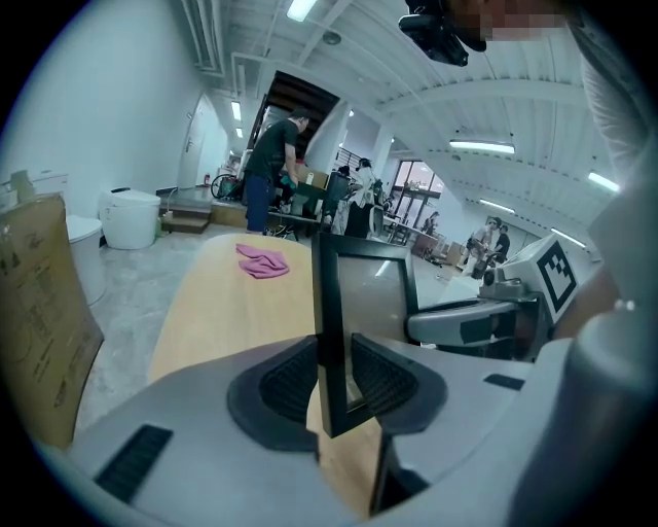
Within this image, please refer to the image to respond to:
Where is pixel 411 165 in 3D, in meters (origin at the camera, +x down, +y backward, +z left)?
(-3.711, -5.097, -3.083)

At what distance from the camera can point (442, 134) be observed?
215.6 cm

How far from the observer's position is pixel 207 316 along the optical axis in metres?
0.24

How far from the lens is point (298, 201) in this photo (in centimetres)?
256.7

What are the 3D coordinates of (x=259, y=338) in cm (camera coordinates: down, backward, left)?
(14.2, -25.2, 13.3)

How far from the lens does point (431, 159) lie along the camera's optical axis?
329.3cm

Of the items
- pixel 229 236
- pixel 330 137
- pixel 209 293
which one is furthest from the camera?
pixel 330 137

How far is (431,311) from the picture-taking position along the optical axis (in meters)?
0.14

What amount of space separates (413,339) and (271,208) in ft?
7.46

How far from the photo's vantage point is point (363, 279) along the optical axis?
131 millimetres

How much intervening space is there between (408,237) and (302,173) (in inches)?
133.98

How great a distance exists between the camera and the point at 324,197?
2047 mm

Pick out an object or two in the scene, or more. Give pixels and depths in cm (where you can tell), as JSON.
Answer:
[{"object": "cardboard sheet", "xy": [40, 310]}, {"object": "pink cloth", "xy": [262, 264], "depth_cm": 46.6}]

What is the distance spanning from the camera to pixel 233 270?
1.356 ft

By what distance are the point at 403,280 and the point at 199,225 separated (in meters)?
2.16

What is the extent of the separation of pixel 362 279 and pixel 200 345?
0.908 ft

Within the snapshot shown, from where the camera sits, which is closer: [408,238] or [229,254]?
[229,254]

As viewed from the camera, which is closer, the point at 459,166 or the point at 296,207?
the point at 296,207
